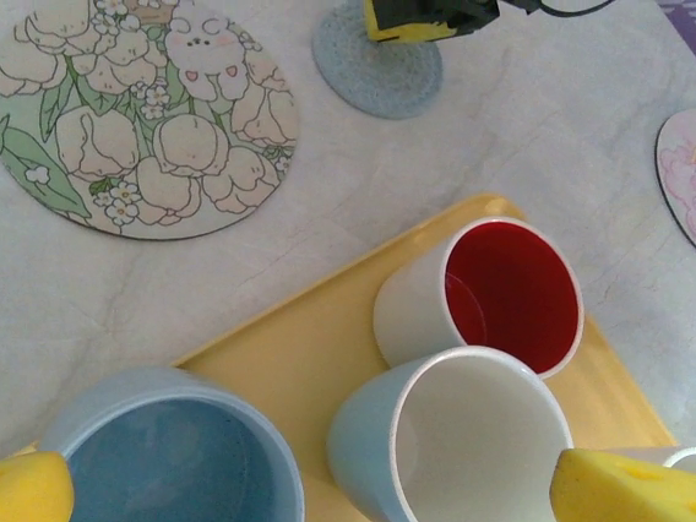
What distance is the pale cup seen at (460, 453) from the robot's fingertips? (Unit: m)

0.178

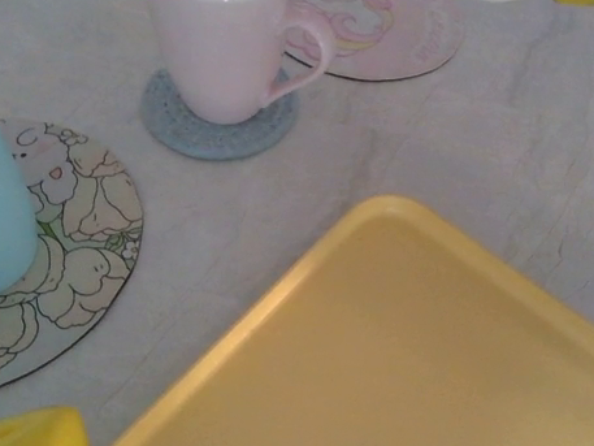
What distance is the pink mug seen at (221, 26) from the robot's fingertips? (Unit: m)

0.231

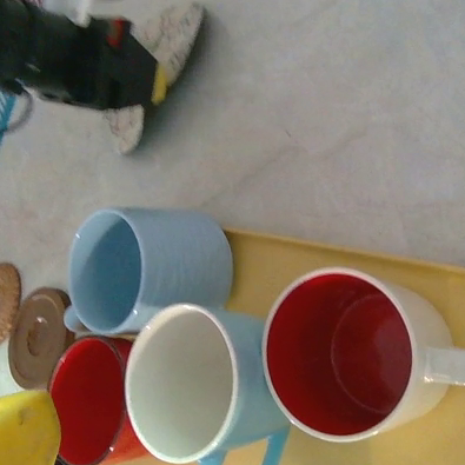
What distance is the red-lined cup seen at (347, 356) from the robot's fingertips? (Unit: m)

0.215

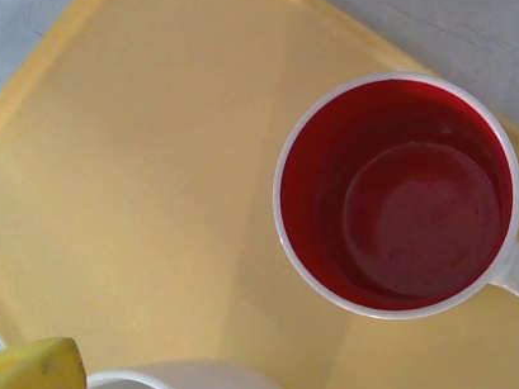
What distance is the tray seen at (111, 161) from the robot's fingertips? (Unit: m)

0.255

